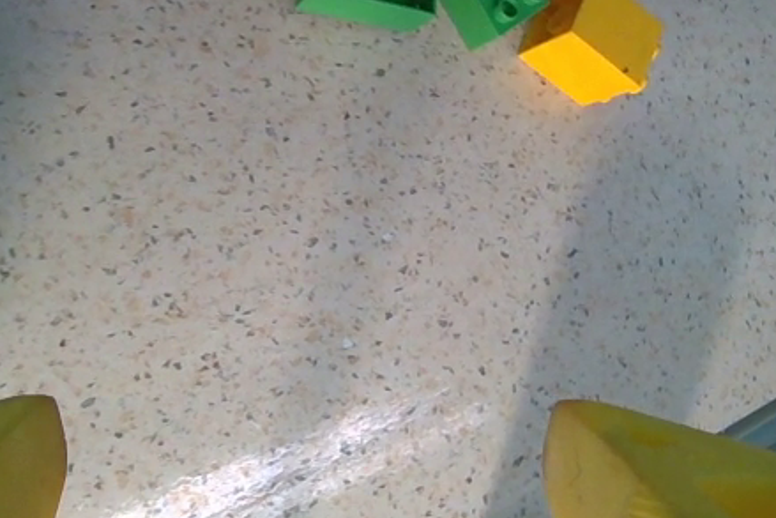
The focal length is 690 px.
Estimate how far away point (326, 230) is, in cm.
24.7
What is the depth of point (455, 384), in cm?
25.7
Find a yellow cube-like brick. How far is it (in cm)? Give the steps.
Pixel: (591, 38)
Endpoints: (548, 6), (644, 84)
Apparent size = sqrt((644 - 548)^2 + (84 - 6)^2) = 124 px
True size: about 4.8 cm
Depth = focal length * true size / apparent size = 690 * 4.8 / 124 = 26.7 cm
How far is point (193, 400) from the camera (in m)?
0.22
